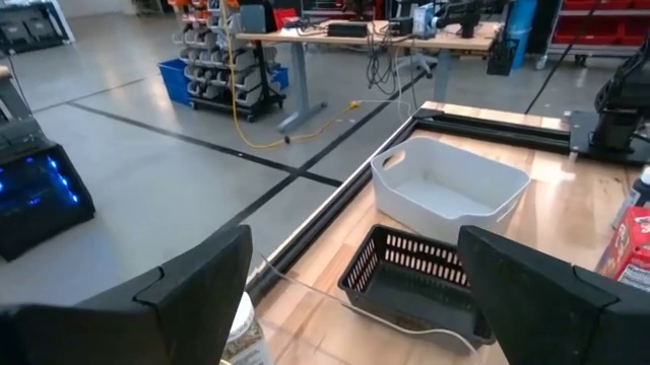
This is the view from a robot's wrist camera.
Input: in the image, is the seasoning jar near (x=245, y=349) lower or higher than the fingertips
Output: lower
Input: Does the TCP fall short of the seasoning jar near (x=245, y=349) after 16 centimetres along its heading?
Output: no
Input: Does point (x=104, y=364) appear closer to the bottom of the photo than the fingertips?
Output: yes
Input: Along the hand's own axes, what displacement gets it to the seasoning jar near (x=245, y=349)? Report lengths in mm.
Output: 78 millimetres left, 163 millimetres down, 109 millimetres forward
